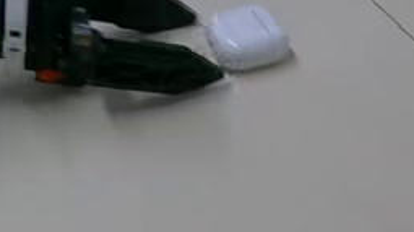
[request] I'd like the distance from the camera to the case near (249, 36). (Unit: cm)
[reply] 39.1 cm
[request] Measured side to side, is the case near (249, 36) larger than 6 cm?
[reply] No
